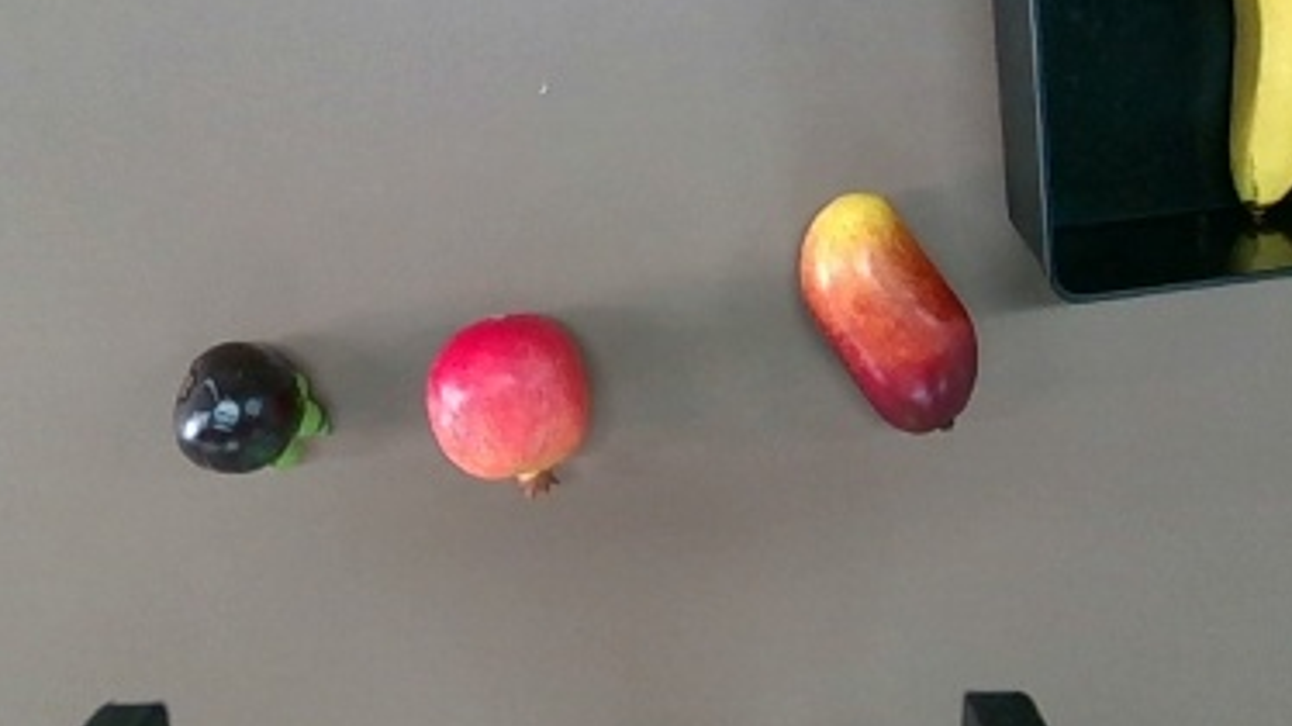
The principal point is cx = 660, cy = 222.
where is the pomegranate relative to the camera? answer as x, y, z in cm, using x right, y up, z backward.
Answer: (-6.9, -8.2, -61.1)
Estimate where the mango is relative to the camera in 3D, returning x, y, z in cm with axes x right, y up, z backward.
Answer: (10.4, -4.2, -61.8)
